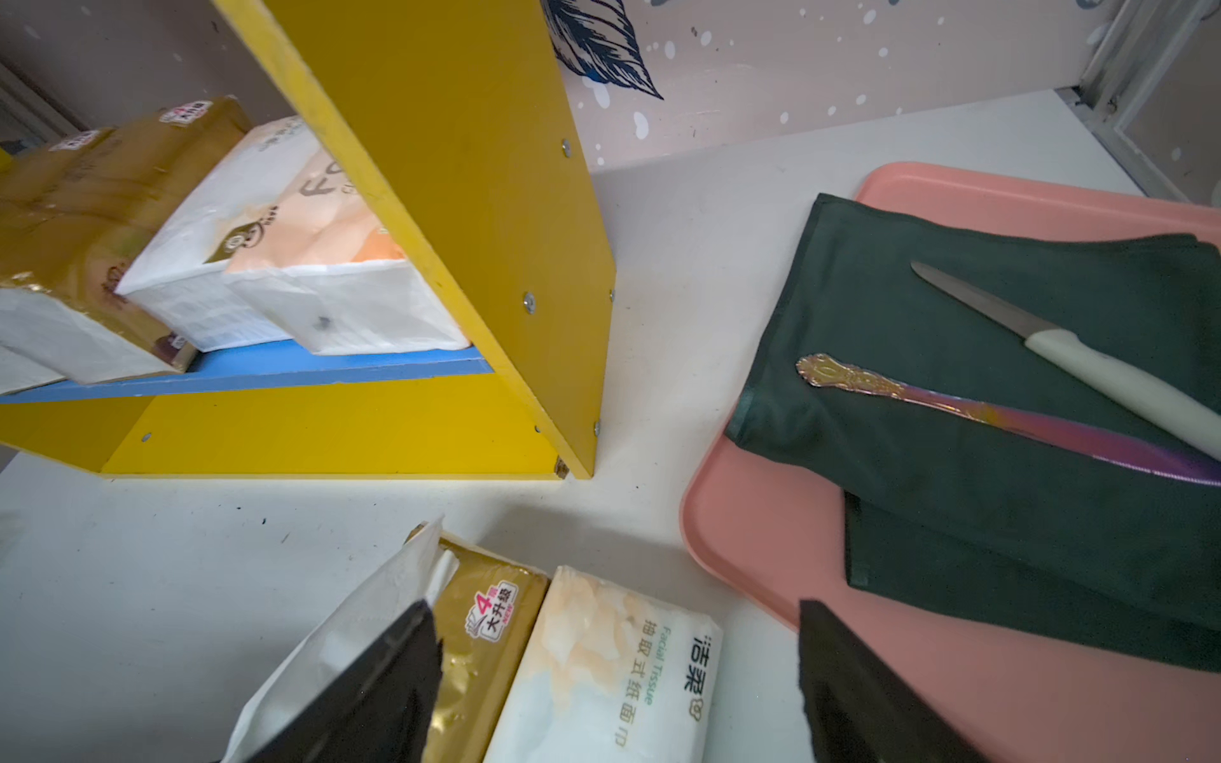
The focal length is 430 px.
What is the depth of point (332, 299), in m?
0.175
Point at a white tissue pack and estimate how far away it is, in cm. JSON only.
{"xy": [617, 674], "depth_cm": 19.4}
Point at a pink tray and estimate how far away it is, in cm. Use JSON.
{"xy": [1040, 697], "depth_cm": 19.9}
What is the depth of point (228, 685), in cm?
29.0
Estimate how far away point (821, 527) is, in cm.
25.6
